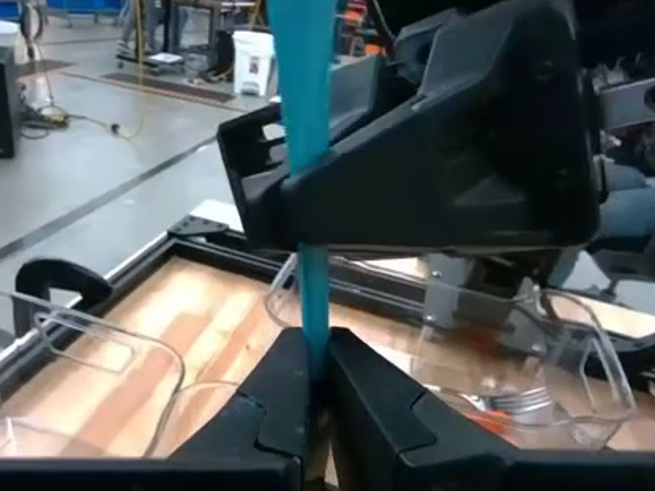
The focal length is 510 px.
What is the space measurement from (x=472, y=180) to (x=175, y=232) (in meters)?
0.55

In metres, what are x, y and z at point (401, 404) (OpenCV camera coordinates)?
(0.010, 0.022, 0.071)

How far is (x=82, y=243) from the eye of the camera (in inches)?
89.97

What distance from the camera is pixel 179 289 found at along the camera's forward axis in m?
0.55

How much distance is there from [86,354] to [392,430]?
429 millimetres

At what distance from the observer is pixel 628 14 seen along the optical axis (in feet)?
0.45

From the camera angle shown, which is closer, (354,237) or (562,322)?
(354,237)

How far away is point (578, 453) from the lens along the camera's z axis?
38 mm

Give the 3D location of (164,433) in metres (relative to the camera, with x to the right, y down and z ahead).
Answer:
(-0.123, 0.142, 0.370)

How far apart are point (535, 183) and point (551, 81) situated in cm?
2.3

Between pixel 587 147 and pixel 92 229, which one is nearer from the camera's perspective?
pixel 587 147

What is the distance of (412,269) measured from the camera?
0.66 metres

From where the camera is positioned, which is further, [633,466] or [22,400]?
[22,400]

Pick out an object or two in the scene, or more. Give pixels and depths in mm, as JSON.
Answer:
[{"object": "thin teal-blue-handled utensil", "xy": [303, 164], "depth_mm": 98}]

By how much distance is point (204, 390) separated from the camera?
421 mm

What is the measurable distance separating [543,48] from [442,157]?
0.03 meters

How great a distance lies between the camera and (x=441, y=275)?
587mm

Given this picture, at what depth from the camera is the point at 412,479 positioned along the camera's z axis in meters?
0.06
